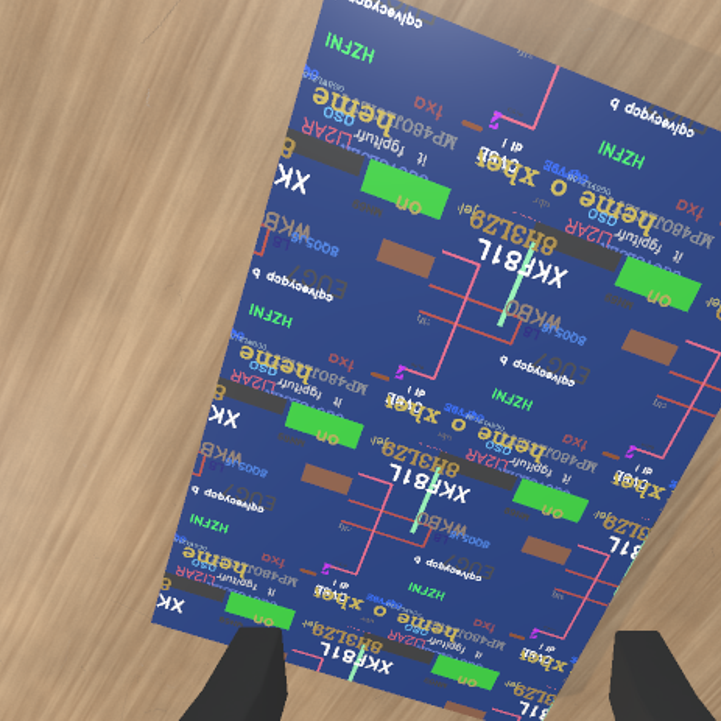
To line the gripper up with point (55,211), it needs to move 13 centimeters left.
Measured from the fingertips, the book is 10 centimeters away.
To be in line with point (712,301), the fingertips should slide 8 centimeters right.
In the gripper frame, the vertical correction needed to align with point (712,301) is 5 centimeters up.
The forward offset of point (55,211) from the gripper's fingertips along the tool axis is 11 centimeters.
